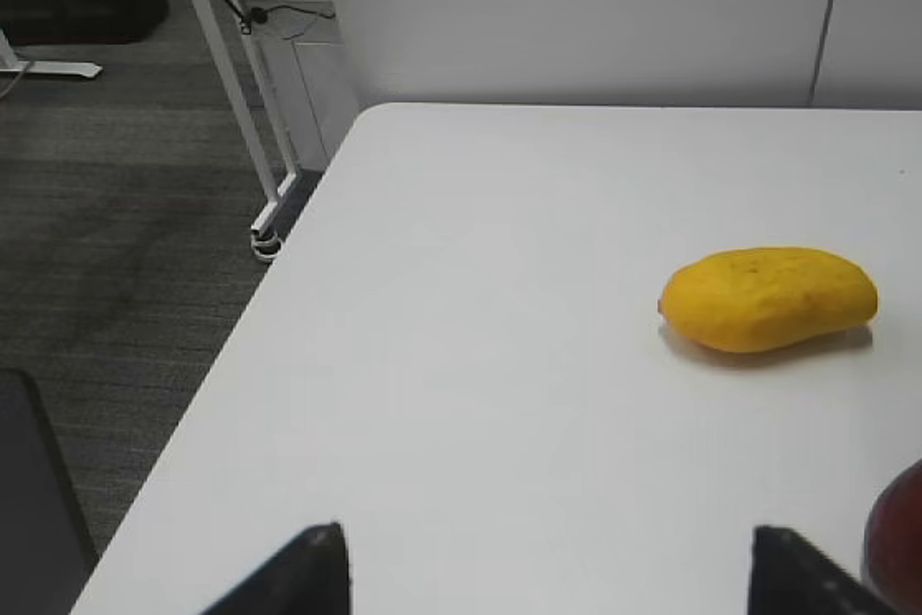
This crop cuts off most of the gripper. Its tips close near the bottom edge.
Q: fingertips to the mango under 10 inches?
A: no
